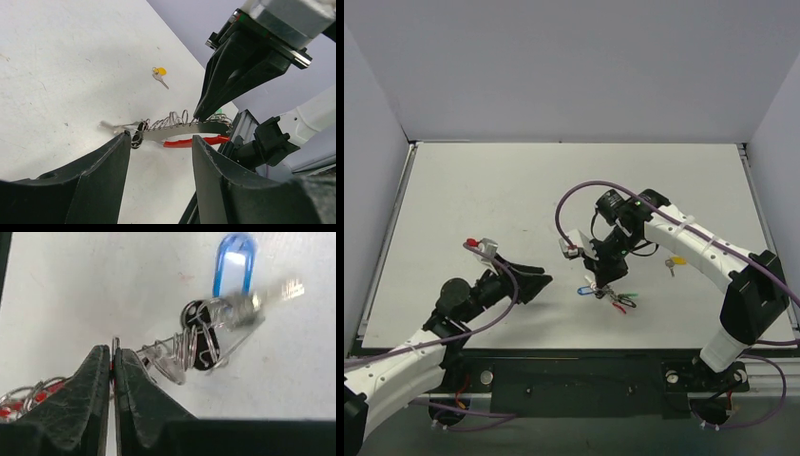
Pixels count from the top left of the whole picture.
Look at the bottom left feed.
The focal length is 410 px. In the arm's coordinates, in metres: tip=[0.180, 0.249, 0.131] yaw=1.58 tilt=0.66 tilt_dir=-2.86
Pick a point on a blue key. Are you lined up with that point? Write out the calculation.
Blue key: pixel (234, 265)
Going straight down, the gripper lands at: (154, 289)
Error right in the picture ~ 0.051 m
Error up in the picture ~ 0.019 m
Picture right, in the arm's axes = (cos(yaw), sin(yaw)) = (cos(1.58), sin(1.58)) = (-0.009, 1.000)
Picture up, in the arm's axes = (-sin(yaw), cos(yaw)) = (-1.000, -0.009)
Move = error right * picture right + error up * picture up = 0.051 * (-0.009, 1.000) + 0.019 * (-1.000, -0.009) = (-0.019, 0.051) m
Goal = tip + move = (0.180, 0.249) + (-0.019, 0.051) = (0.161, 0.300) m
Distance to move = sqrt((-0.019)**2 + 0.051**2) = 0.054 m
Lined up (within 0.02 m)? 0.054 >= 0.02, so no
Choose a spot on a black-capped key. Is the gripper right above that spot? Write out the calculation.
Black-capped key: pixel (200, 321)
Going straight down, the gripper lands at: (154, 289)
Error right in the picture ~ 0.032 m
Error up in the picture ~ -0.019 m
Picture right, in the arm's axes = (cos(yaw), sin(yaw)) = (cos(1.58), sin(1.58)) = (-0.009, 1.000)
Picture up, in the arm's axes = (-sin(yaw), cos(yaw)) = (-1.000, -0.009)
Move = error right * picture right + error up * picture up = 0.032 * (-0.009, 1.000) + (-0.019) * (-1.000, -0.009) = (0.019, 0.032) m
Goal = tip + move = (0.180, 0.249) + (0.019, 0.032) = (0.199, 0.281) m
Distance to move = sqrt(0.019**2 + 0.032**2) = 0.037 m
Lined up (within 0.02 m)? 0.037 >= 0.02, so no
